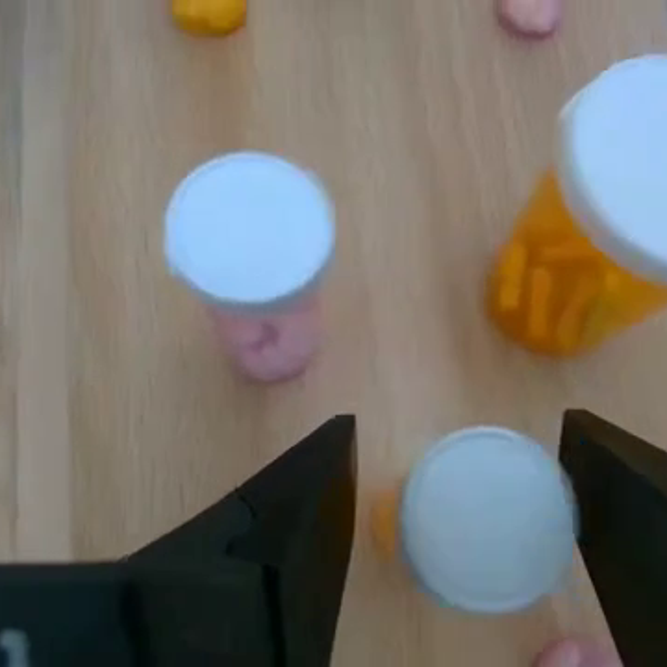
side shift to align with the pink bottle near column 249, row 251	1.3 in left.
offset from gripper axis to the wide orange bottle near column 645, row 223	1.3 in right; 1.5 in up.
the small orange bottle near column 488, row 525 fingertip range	1.1 in.
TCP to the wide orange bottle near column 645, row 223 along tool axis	0.3 in.
